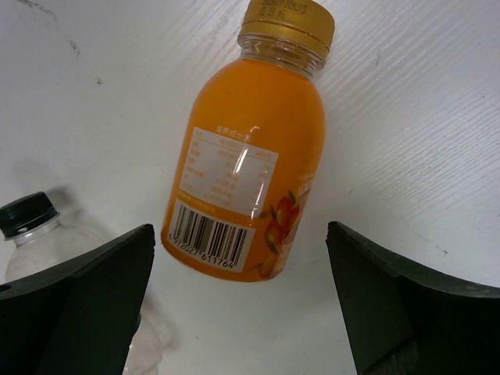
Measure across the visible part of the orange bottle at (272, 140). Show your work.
True size ≈ 6.1 cm
Opposite edges: (189, 120), (322, 153)
Apparent size = √((322 − 189)² + (153 − 120)²) = 137 px
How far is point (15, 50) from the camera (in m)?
0.177
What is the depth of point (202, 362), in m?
0.265
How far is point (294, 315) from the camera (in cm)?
22.9
